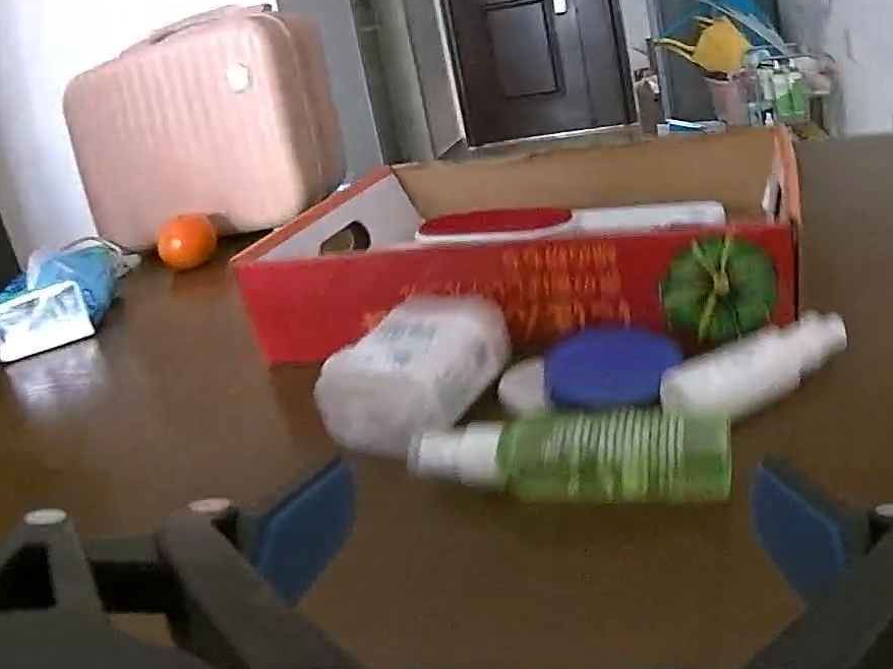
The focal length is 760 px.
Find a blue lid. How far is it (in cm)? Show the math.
Pixel: (614, 368)
Edges: (542, 372), (679, 363)
Apparent size = √((679 - 542)² + (372 - 363)²) = 137 px
Actual size ≈ 6.3 cm
Distance from the camera = focal length · actual size / apparent size = 760 · 6.3 / 137 = 34.9 cm
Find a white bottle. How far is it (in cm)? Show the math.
Pixel: (757, 366)
Edges: (743, 340), (769, 404)
Apparent size = √((769 - 743)² + (404 - 340)²) = 69 px
Actual size ≈ 3.0 cm
Distance from the camera = focal length · actual size / apparent size = 760 · 3.0 / 69 = 33.0 cm
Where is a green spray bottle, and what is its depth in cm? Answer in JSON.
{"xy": [604, 458], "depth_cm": 27.3}
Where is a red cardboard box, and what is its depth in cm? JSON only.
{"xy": [523, 285], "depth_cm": 38.3}
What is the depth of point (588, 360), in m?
0.352
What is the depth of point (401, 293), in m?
0.403
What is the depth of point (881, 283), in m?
0.425
